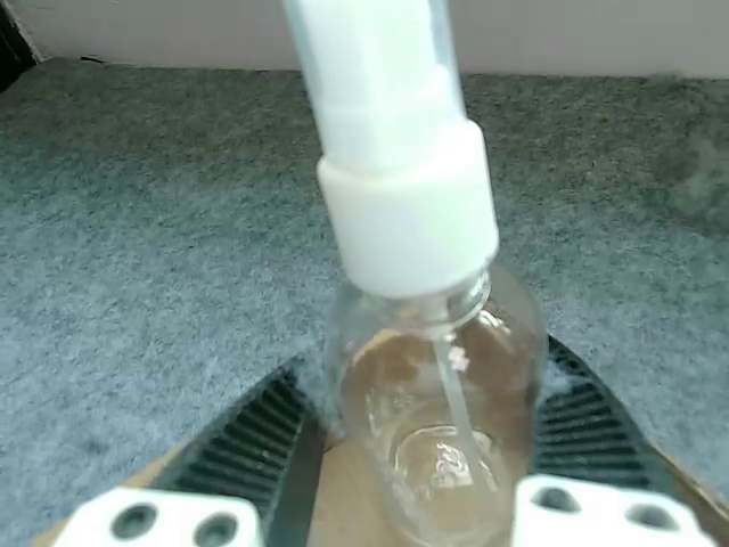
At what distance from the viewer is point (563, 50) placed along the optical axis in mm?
279

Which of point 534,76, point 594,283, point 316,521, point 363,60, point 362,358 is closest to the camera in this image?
point 363,60

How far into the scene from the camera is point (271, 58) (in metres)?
0.345

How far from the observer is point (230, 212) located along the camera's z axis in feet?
0.844

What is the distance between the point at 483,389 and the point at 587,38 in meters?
0.242

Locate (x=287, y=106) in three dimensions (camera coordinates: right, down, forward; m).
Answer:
(-0.046, -0.100, 0.309)

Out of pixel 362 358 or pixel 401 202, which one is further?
pixel 362 358

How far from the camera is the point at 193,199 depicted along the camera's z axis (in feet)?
0.880

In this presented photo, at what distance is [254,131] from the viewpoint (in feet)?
0.980

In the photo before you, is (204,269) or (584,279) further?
(204,269)

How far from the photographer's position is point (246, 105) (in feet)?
1.043

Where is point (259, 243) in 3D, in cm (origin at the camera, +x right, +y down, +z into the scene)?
(-4.9, -1.4, 24.0)

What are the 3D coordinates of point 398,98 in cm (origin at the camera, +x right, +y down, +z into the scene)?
(0.5, -2.4, 7.0)

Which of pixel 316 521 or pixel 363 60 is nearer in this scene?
pixel 363 60

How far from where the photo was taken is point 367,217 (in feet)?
0.257

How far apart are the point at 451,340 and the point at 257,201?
18.5cm

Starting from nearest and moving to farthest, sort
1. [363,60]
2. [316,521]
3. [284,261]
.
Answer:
[363,60], [316,521], [284,261]

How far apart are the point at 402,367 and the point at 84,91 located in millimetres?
365

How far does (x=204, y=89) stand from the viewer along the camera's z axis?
339 mm

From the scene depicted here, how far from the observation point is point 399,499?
0.398 feet

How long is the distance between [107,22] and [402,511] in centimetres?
38.8

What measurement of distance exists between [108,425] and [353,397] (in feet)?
0.421

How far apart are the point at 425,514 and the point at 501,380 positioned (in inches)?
1.68
